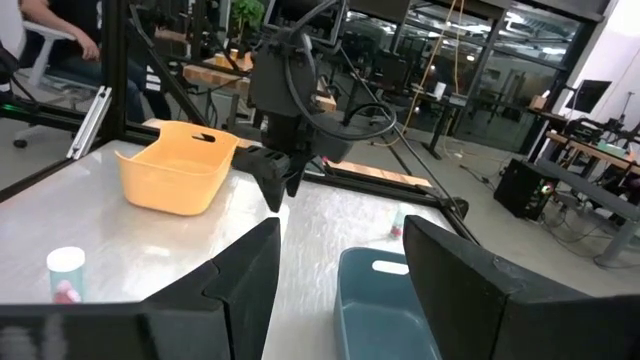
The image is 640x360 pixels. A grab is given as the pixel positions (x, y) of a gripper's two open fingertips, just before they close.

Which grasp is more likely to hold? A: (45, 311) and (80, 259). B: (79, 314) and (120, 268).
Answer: A

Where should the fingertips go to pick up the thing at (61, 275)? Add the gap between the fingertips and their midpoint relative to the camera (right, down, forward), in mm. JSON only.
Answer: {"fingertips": [[32, 289], [99, 276]], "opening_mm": 48, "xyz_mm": [-228, 95, 294]}

